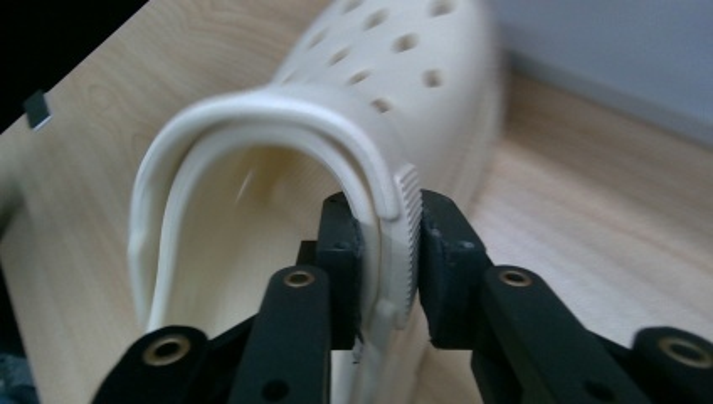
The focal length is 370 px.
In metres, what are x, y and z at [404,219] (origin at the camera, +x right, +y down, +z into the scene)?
(0.011, 0.004, 0.085)

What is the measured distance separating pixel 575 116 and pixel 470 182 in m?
0.059

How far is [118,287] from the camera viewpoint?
213 millimetres

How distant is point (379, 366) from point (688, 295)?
120 millimetres

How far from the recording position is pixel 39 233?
0.257 m

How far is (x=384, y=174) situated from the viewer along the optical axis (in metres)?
0.082

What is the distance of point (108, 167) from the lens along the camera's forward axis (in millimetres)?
263

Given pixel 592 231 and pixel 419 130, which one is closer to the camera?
pixel 419 130

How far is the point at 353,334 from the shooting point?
0.259ft

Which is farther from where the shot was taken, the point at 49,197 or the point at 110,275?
the point at 49,197

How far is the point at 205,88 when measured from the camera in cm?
26.6

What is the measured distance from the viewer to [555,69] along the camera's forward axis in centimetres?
17.4

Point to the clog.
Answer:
[254, 142]

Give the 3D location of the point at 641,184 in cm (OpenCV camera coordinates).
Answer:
(11.8, -0.7, 15.0)

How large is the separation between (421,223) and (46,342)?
0.805 ft

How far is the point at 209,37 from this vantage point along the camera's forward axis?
11.51 inches

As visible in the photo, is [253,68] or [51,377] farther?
[253,68]

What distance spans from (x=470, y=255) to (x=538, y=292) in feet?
0.046
